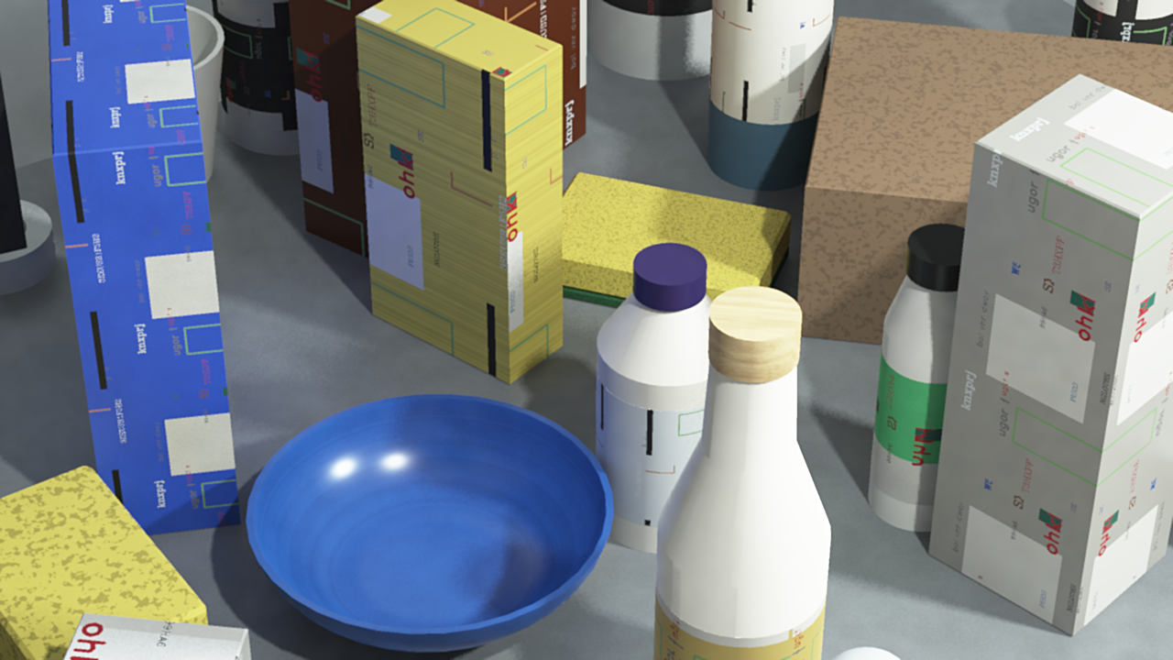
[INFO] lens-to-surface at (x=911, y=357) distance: 41.0 inches
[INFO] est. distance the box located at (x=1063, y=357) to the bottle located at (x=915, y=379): 3.4 inches
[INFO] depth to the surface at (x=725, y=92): 50.4 inches
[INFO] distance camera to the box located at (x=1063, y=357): 38.4 inches
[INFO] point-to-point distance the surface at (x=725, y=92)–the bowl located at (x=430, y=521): 12.2 inches
